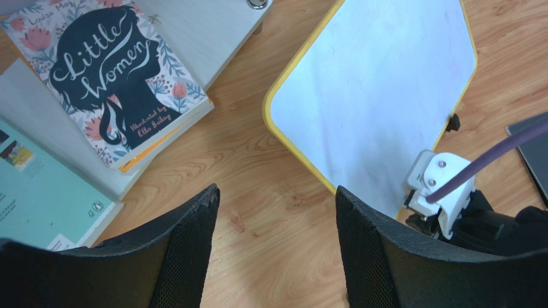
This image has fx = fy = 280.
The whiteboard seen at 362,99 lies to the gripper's right.
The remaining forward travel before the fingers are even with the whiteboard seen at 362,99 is seventeen centimetres.
